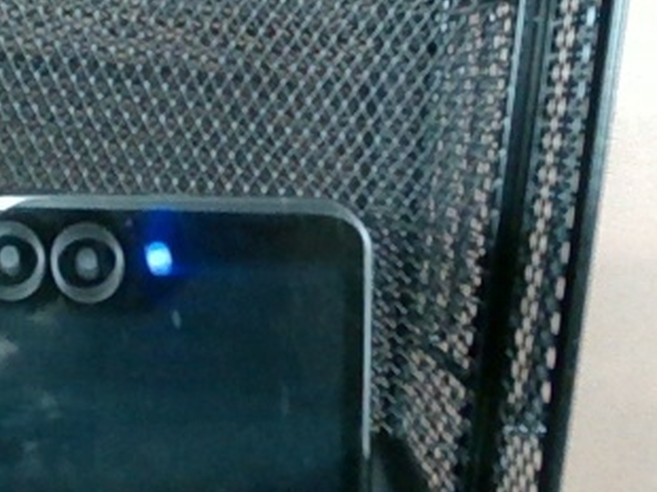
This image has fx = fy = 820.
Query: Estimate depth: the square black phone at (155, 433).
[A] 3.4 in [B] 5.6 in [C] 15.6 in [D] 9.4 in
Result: B
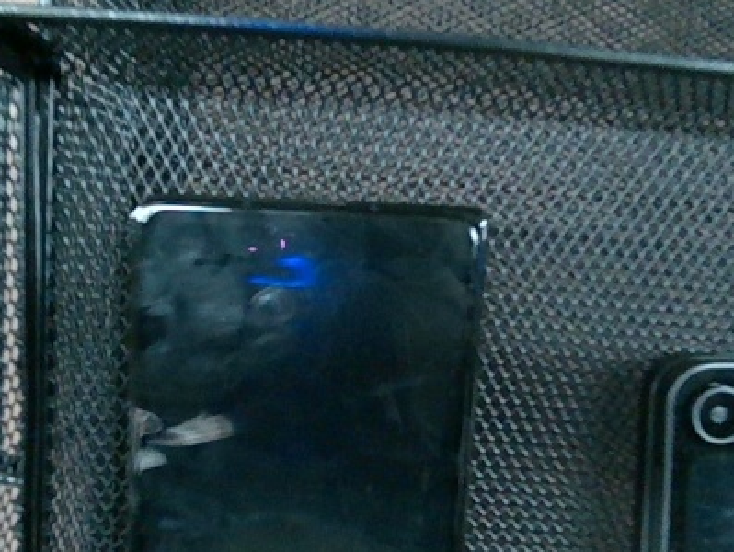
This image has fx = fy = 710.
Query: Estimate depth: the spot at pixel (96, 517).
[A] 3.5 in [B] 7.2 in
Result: B
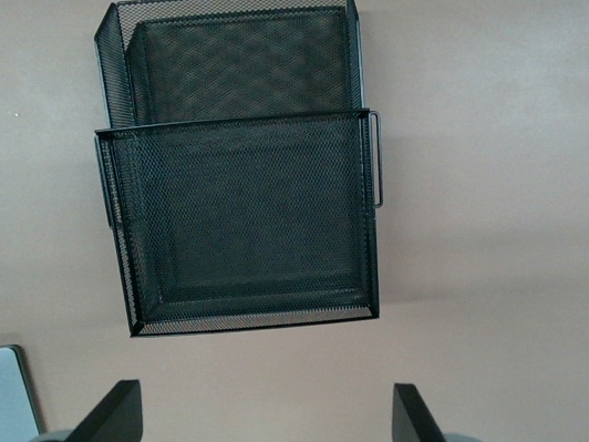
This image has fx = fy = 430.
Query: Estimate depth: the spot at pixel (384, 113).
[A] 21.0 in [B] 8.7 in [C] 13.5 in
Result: A
